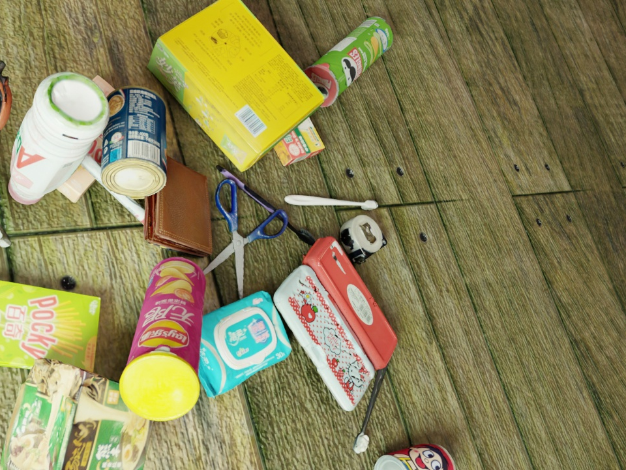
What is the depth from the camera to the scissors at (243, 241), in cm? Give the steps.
Edge pixels: (286, 214), (237, 292)
Real span across the view ≈ 12.6 cm
Apparent span = √((286 − 237)² + (292 − 214)²) = 92 px
Focal length ≈ 600 px
Depth = focal length × real span ÷ apparent span = 600 × 12.6 ÷ 92 = 82.2 cm
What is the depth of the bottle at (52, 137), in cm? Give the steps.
Edge pixels: (84, 76), (26, 204)
Real span across the view ≈ 14.5 cm
Apparent span = √((84 − 26)² + (204 − 76)²) = 141 px
Depth = focal length × real span ÷ apparent span = 600 × 14.5 ÷ 141 = 61.7 cm
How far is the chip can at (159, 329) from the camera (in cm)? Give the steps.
Edge pixels: (167, 258), (158, 421)
Real span across the view ≈ 17.0 cm
Apparent span = √((167 − 158)² + (421 − 258)²) = 163 px
Depth = focal length × real span ÷ apparent span = 600 × 17.0 ÷ 163 = 62.6 cm
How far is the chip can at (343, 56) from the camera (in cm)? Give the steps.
Edge pixels: (317, 87), (390, 28)
Real span across the view ≈ 16.4 cm
Apparent span = √((390 − 317)² + (87 − 28)²) = 94 px
Depth = focal length × real span ÷ apparent span = 600 × 16.4 ÷ 94 = 104.7 cm
